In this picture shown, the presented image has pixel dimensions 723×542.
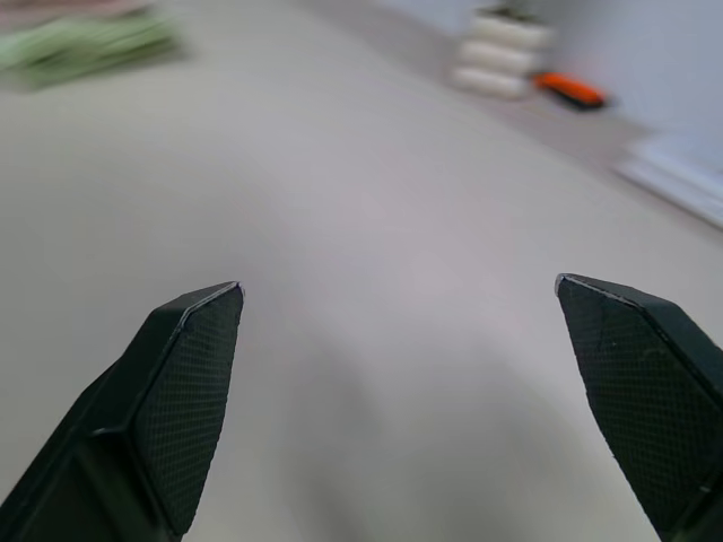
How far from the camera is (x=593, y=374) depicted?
0.087 metres

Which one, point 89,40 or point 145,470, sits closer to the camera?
point 145,470

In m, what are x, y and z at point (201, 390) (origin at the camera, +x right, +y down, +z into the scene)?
(-0.027, 0.020, 0.076)

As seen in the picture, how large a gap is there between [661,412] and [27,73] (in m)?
0.454

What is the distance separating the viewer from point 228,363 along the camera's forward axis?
9.2cm

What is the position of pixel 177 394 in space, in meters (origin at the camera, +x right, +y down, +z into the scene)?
(-0.027, 0.019, 0.067)

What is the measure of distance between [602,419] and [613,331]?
0.058 ft

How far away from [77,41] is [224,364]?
1.323 ft

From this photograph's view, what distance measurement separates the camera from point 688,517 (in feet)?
0.201

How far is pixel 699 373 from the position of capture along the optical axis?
0.061 m

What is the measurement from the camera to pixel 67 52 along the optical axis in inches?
14.32

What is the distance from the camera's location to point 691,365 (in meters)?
0.062

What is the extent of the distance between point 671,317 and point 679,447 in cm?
2.0

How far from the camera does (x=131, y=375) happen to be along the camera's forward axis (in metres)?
0.062

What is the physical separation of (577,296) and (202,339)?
7.6 cm

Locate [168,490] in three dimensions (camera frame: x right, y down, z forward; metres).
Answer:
(-0.027, 0.032, 0.064)

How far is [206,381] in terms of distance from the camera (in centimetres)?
7.8

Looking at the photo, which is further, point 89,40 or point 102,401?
point 89,40

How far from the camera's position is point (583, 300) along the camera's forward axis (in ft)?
0.300

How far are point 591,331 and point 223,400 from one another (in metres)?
0.074
